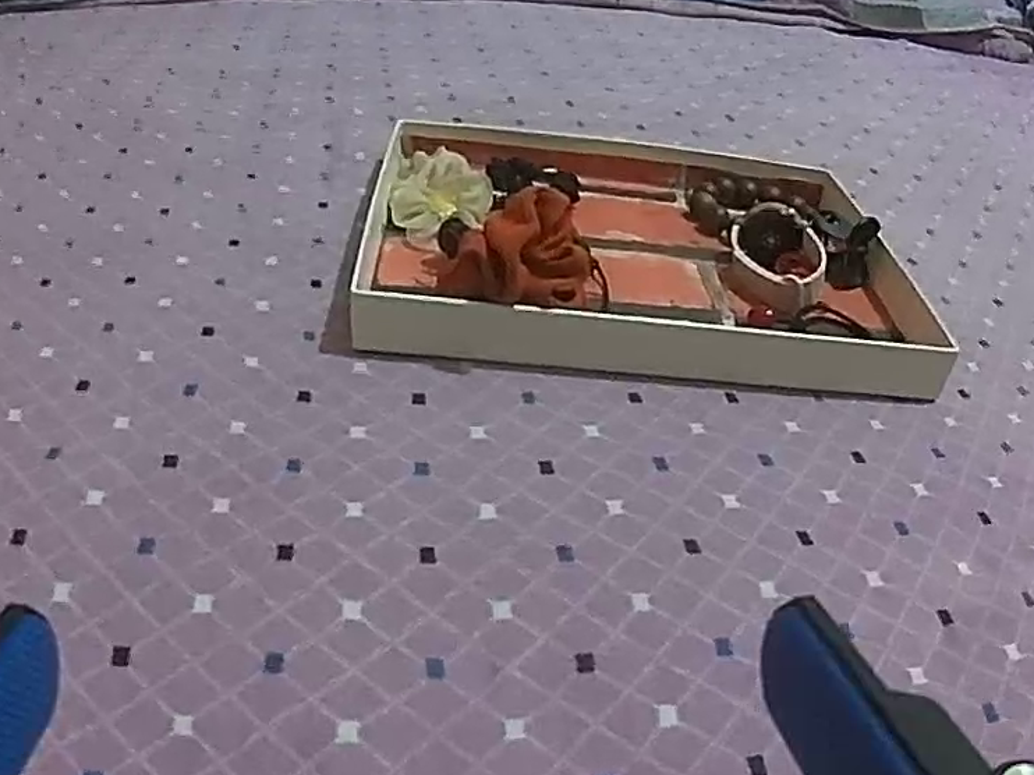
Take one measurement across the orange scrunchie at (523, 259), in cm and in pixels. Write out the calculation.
Real size ~ 5.3 cm
Edge pixels: (513, 303), (518, 192)
Size in the image = sqrt((518 - 513)**2 + (303 - 192)**2) = 111 px
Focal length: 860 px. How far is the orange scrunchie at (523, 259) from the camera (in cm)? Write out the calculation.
Distance = focal length * real size / size in the image = 860 * 5.3 / 111 = 41.1 cm
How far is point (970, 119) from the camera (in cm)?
85.3
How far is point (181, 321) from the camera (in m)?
0.443
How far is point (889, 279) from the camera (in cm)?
48.1
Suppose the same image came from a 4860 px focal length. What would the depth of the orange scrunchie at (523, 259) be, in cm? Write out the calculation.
Distance = focal length * real size / size in the image = 4860 * 5.3 / 111 = 232.1 cm
